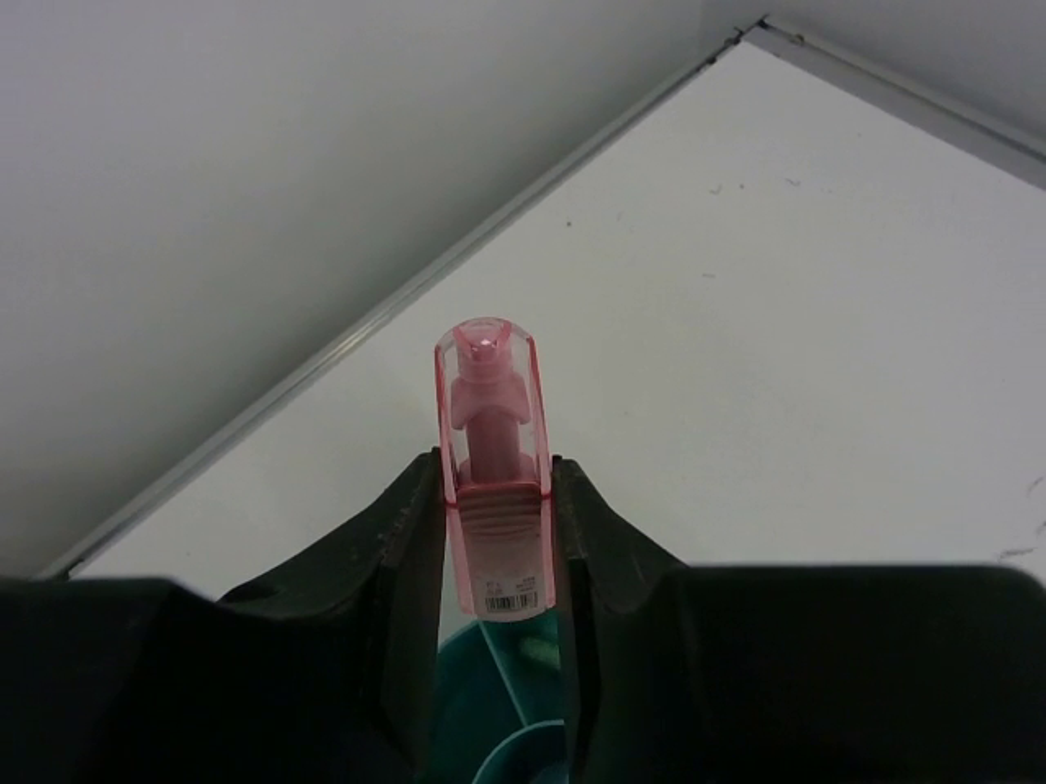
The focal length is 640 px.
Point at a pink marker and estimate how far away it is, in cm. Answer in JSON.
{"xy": [487, 384], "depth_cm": 13.6}
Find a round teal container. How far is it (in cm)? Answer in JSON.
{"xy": [481, 739], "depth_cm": 26.4}
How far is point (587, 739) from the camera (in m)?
0.072
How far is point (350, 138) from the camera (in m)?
0.428
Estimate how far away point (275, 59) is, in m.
0.363
